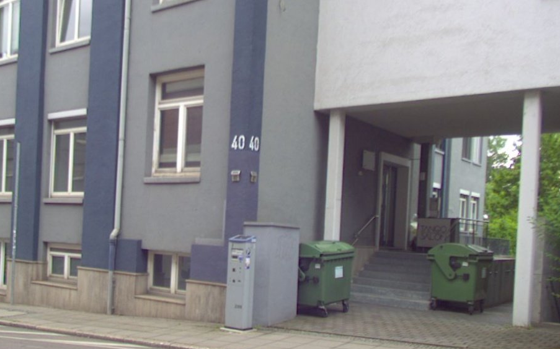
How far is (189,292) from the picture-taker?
12.3 meters

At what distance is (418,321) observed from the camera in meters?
12.2

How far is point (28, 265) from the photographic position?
15.1m

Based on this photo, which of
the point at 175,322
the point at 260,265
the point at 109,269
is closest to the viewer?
the point at 260,265

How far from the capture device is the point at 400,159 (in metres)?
18.6

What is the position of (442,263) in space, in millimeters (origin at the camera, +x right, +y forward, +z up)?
(3392, 13830, -1880)

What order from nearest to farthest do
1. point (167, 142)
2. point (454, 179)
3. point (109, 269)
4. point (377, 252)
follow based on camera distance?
point (109, 269) < point (167, 142) < point (377, 252) < point (454, 179)

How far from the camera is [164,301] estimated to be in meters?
12.6

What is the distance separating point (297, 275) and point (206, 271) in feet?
5.85

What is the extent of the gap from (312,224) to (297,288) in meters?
2.33

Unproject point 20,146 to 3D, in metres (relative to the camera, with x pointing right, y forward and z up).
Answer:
(-6.86, 15.69, 0.76)

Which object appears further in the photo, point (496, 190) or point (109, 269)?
point (496, 190)

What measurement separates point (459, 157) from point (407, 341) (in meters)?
26.2

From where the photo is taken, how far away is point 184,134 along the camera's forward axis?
13.4m

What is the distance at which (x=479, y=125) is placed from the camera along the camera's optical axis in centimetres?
1682

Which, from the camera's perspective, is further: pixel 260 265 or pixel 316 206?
pixel 316 206

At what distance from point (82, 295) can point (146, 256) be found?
6.49 ft

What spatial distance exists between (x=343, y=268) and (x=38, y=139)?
27.7ft

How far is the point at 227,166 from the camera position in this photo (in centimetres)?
1228

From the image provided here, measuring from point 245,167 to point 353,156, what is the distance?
4.95m

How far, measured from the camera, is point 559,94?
13.4 meters

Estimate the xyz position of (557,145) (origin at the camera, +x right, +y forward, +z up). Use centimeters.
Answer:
(2283, 5723, 217)

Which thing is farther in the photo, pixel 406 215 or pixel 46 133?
pixel 406 215
